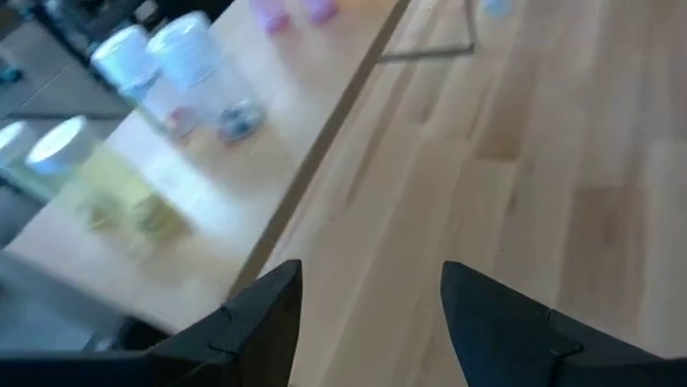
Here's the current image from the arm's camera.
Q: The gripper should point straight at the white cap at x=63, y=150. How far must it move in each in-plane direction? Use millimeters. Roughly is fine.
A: 124 left and 28 up
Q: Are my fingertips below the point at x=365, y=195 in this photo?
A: yes
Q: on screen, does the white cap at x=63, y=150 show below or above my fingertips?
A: above
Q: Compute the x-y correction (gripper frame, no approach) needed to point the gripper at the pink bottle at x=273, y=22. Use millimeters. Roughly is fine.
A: 65 left and 94 up
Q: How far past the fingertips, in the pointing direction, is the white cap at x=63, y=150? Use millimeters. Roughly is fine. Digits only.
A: 54
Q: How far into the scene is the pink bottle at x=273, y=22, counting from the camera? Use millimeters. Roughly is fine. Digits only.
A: 289
